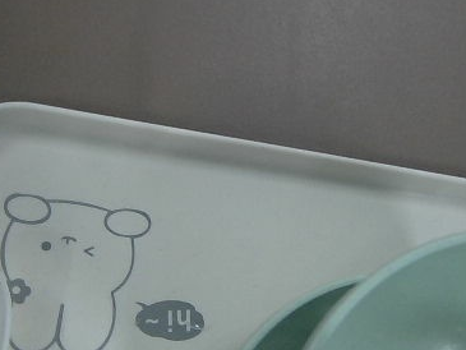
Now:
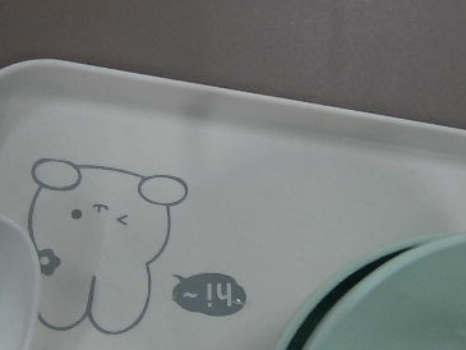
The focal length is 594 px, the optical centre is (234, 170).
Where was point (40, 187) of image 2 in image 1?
[11, 220]
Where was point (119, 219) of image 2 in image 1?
[86, 250]
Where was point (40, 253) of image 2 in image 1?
[11, 283]
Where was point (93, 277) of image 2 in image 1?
[62, 305]
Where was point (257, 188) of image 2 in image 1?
[215, 221]
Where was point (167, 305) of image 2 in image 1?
[131, 331]
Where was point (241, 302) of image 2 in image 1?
[200, 327]
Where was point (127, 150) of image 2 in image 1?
[94, 185]
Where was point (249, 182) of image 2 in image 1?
[208, 215]
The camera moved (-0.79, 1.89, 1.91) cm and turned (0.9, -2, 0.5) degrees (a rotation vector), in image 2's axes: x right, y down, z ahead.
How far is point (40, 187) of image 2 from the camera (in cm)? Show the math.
In image 1: (11, 220)
Lens distortion: small
Without the rotation = (11, 220) rotated by (-0.9, 2, -0.5) degrees = (35, 231)
Disparity in y = 231 - 187 = 44 px
Pixels from centre = 231 - 170 = 61 px
Depth = (focal length * move down - pixels from centre * move ahead) / disparity = (594 * 1.89 - 61 * 1.91) / 44 = (1122.66 - 116.51) / 44 = 1006.15 / 44 = 22.9 cm
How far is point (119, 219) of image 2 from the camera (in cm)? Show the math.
In image 1: (86, 250)
Lens distortion: small
Without the rotation = (86, 250) rotated by (-0.9, 2, -0.5) degrees = (108, 260)
Disparity in y = 260 - 219 = 41 px
Pixels from centre = 260 - 170 = 90 px
Depth = (focal length * move down - pixels from centre * move ahead) / disparity = (594 * 1.89 - 90 * 1.91) / 41 = (1122.66 - 171.9) / 41 = 950.76 / 41 = 23.2 cm
